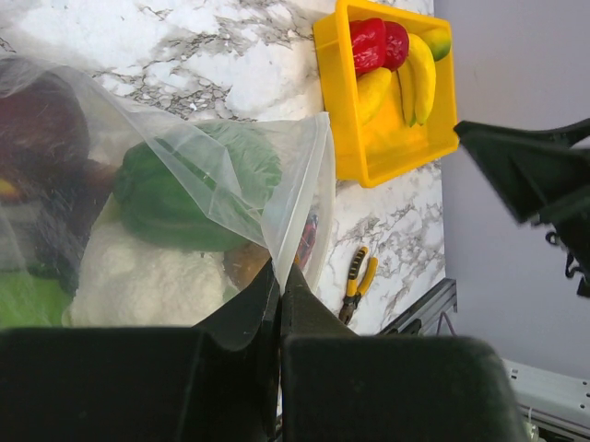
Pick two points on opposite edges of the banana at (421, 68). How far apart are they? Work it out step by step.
True size ≈ 13.3 cm
Endpoints: (416, 35), (429, 114)
Size in the image = √((429 - 416)² + (114 - 35)²) = 80 px
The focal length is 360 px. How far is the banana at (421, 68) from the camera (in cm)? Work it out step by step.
Depth = focal length × true size / size in the image = 360 × 13.3 / 80 = 59.9 cm
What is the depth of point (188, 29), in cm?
35.9
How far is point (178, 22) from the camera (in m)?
0.350
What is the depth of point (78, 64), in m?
0.290
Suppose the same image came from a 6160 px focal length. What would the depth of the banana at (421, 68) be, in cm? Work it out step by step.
Depth = focal length × true size / size in the image = 6160 × 13.3 / 80 = 1024.1 cm
